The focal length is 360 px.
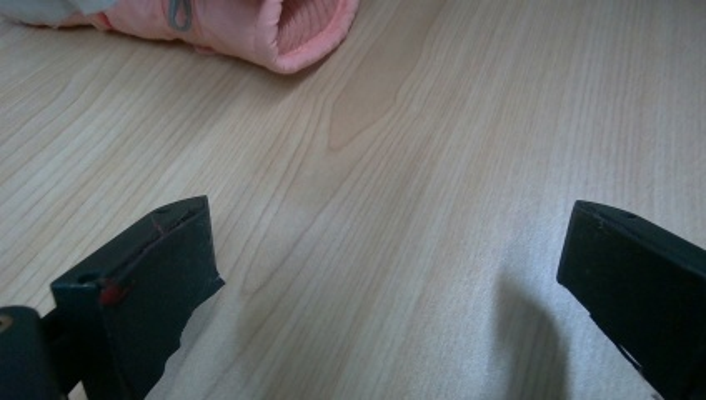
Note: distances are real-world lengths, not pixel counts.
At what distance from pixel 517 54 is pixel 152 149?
0.156 meters

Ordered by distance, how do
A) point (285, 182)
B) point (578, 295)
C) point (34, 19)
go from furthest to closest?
point (34, 19)
point (285, 182)
point (578, 295)

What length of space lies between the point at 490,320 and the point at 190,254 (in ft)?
0.259

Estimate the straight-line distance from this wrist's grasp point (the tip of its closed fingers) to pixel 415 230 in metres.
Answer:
0.010

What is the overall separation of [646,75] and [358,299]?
0.147 metres

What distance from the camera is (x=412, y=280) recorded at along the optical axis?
106mm

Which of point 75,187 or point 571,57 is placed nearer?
point 75,187

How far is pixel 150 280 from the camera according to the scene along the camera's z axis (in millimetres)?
65

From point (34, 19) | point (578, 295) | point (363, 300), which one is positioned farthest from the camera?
point (34, 19)

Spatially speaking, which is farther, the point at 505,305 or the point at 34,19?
the point at 34,19

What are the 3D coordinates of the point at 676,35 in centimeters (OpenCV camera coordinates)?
(14.2, -7.1, 15.6)

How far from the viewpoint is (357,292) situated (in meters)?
0.104

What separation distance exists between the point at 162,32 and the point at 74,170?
0.072 meters

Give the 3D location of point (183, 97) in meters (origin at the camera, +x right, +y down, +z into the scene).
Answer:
(-0.071, -0.043, 0.153)

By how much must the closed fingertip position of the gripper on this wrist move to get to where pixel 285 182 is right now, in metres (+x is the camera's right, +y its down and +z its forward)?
(-0.034, -0.013, 0.014)

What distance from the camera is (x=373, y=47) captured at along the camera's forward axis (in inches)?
6.40

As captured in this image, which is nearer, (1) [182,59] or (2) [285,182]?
(2) [285,182]

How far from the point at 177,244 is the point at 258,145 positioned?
0.227ft

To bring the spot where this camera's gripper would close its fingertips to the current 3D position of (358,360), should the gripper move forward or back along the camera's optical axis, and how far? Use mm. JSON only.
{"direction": "back", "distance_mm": 18}

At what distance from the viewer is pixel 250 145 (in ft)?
0.448

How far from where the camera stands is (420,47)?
16.1 cm

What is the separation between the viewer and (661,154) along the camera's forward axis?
0.124 metres

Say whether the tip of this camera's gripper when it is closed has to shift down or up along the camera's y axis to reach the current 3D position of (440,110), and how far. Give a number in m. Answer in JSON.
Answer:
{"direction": "up", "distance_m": 0.041}

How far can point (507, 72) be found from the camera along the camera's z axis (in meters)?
0.150

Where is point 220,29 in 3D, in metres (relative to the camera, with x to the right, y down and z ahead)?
(-0.051, -0.066, 0.139)

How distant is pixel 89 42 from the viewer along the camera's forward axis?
178mm

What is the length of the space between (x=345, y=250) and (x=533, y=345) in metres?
0.057
